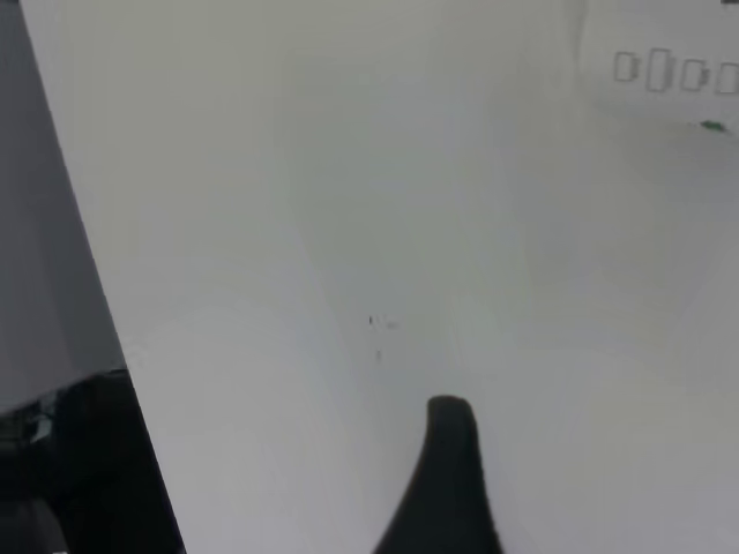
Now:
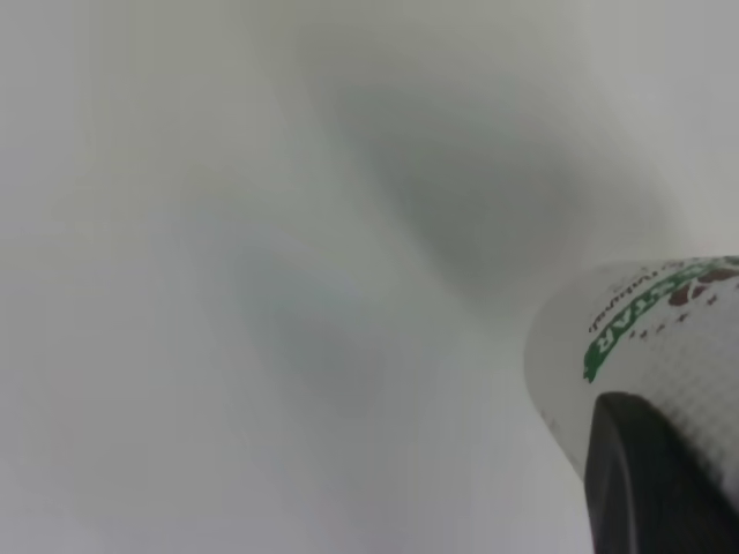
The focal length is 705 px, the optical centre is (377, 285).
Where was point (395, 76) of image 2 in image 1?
out of view
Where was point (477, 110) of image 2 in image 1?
out of view
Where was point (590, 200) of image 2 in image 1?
out of view
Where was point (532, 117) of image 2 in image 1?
out of view
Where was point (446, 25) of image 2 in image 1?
out of view
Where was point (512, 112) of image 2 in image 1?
out of view
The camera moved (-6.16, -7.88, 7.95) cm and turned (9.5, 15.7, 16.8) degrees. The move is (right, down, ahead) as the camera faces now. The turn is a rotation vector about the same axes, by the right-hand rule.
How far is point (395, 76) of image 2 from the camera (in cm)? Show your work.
Match in image 1: out of view, so can't triangulate
Depth by eye ~ 29.4 cm
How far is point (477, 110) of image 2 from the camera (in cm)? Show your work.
Match in image 1: out of view, so can't triangulate
Depth by eye ~ 29.5 cm
